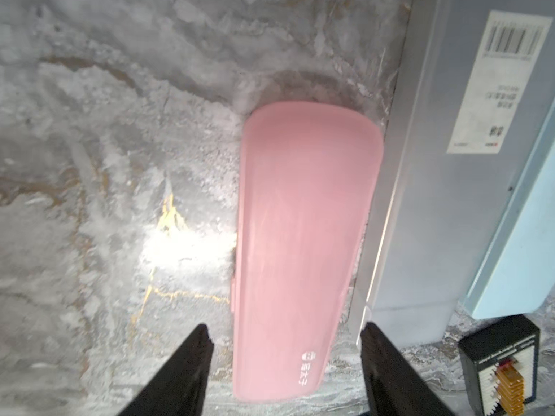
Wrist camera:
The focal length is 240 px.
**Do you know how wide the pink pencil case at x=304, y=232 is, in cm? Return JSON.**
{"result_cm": 7.4}

